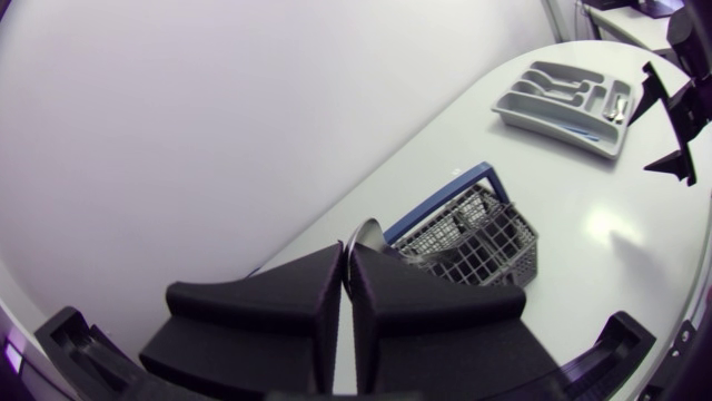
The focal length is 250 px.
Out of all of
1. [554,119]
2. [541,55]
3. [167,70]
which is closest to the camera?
[554,119]

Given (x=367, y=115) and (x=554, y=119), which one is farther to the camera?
(x=367, y=115)

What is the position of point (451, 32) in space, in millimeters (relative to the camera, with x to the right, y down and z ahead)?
(371, -522, 718)

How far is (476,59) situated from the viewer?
2.558 feet

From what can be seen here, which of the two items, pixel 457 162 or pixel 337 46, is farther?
pixel 337 46

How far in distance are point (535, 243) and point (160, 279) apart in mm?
1161

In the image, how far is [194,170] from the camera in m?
0.670

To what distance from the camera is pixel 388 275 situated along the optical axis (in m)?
0.062

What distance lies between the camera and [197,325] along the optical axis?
0.038 metres

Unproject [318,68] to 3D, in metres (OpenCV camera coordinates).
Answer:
(-0.076, -0.323, 0.666)

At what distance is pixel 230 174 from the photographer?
709 millimetres

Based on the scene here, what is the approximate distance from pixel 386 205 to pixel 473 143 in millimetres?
288

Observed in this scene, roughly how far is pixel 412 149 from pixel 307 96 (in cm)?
35.6

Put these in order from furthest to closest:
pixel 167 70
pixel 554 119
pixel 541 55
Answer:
pixel 541 55 > pixel 167 70 > pixel 554 119

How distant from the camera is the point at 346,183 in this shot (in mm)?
827

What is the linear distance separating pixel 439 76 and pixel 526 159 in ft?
1.490

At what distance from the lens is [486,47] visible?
0.771 meters

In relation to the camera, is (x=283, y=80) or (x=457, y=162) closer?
(x=457, y=162)

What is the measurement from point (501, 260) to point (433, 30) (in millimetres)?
757

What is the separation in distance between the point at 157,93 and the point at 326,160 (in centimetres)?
57.2

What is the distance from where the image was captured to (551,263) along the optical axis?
286mm

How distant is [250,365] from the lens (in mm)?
32

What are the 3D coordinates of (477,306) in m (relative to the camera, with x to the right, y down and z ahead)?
(0.025, 0.023, 0.038)
